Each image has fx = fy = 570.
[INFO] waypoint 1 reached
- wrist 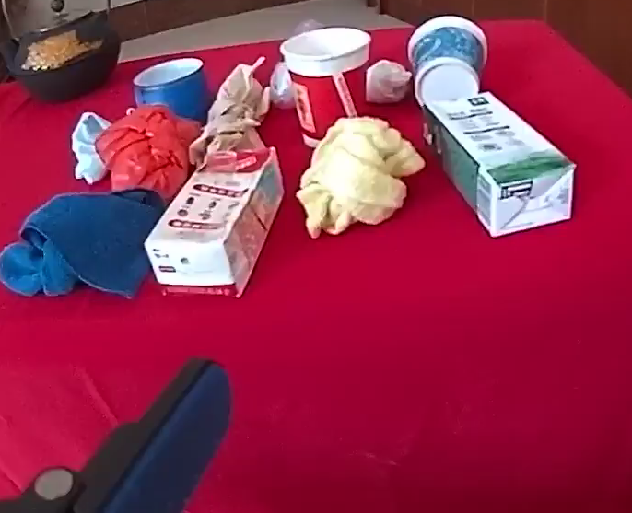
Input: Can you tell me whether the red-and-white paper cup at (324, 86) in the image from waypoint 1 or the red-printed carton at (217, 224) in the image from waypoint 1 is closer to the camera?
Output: the red-printed carton
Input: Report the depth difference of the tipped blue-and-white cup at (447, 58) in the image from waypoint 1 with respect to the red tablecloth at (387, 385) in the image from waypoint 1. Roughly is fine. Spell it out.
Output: eleven centimetres
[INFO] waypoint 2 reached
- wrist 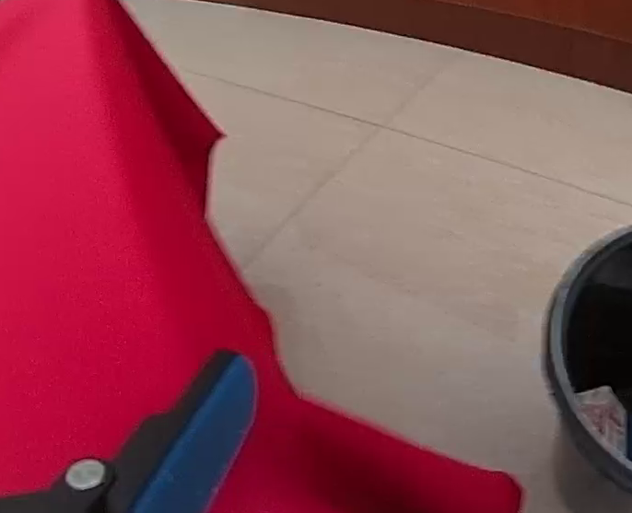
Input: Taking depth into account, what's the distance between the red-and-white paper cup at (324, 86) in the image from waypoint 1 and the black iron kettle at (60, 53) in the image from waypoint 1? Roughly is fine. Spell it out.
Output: thirty-eight centimetres
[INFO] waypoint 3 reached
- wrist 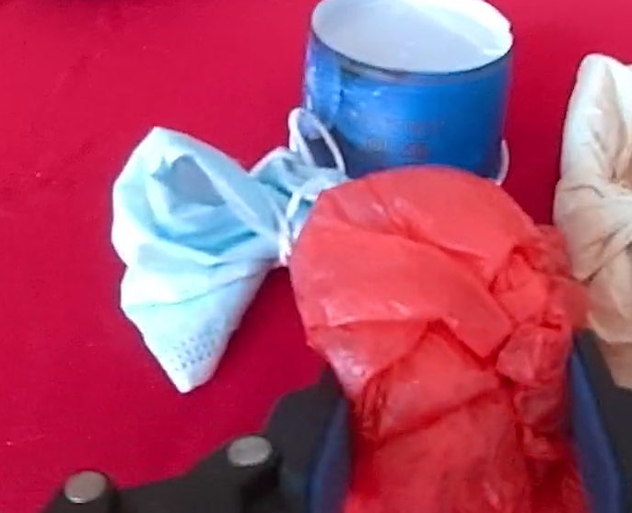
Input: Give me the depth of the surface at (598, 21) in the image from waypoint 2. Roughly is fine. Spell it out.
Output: seventy-eight centimetres
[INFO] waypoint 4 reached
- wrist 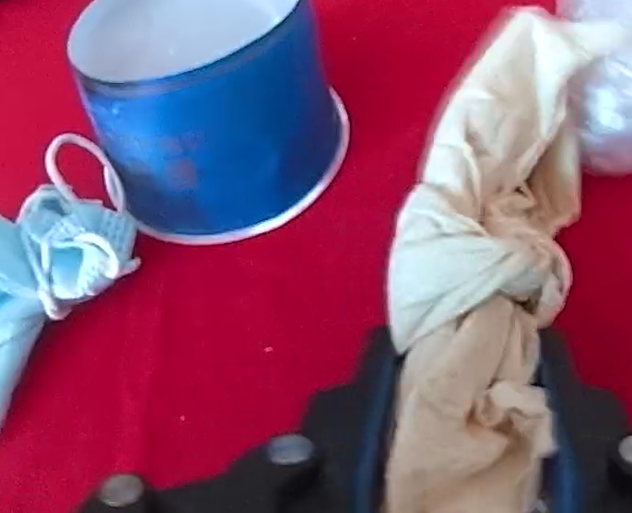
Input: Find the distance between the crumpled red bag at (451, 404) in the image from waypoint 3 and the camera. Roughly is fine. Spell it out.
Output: nine centimetres
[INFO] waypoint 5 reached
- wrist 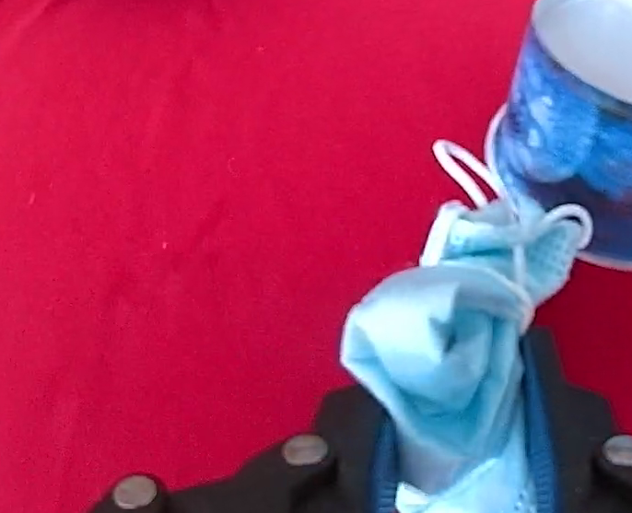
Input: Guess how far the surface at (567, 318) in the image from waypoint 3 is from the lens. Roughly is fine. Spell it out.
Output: ten centimetres
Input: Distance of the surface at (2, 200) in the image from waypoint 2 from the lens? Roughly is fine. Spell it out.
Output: twenty-two centimetres
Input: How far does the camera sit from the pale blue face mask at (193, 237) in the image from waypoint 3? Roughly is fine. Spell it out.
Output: fifteen centimetres
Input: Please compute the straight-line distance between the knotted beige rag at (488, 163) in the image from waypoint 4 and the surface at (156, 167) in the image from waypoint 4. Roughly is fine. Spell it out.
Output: eight centimetres
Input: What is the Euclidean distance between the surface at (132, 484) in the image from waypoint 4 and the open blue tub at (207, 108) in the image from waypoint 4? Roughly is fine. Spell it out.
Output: nine centimetres
